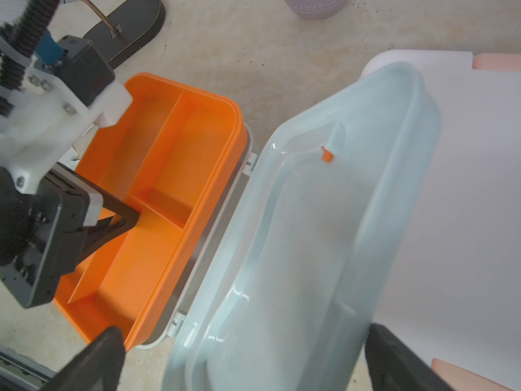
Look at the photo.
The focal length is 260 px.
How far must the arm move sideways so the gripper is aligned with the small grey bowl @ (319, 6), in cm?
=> Approximately 10.0 centimetres to the right.
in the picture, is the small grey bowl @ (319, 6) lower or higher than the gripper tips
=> In the picture, the small grey bowl @ (319, 6) appears higher than the gripper tips.
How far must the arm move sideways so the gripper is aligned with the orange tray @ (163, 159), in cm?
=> Approximately 8.5 centimetres to the left.
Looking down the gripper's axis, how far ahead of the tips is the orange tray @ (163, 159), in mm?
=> I'd say 181 millimetres.
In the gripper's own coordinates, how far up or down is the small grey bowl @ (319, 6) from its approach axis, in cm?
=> Move 12.5 centimetres up.
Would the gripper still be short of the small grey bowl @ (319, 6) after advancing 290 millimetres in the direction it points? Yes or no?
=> yes
